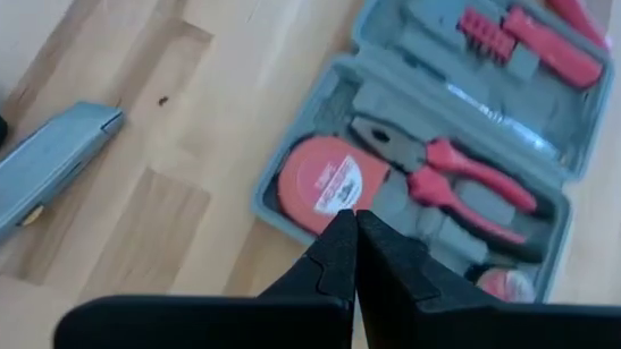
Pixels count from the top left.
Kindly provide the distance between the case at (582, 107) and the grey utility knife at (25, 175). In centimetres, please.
38.8 cm
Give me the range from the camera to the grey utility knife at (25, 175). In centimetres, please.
19.8 cm
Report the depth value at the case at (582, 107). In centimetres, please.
28.9 cm
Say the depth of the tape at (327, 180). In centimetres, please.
22.2 cm
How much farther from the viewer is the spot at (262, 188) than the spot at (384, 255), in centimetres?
15.1 cm
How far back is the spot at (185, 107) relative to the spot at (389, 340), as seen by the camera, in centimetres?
16.7 cm
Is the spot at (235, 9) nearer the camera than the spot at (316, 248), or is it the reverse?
the spot at (316, 248)
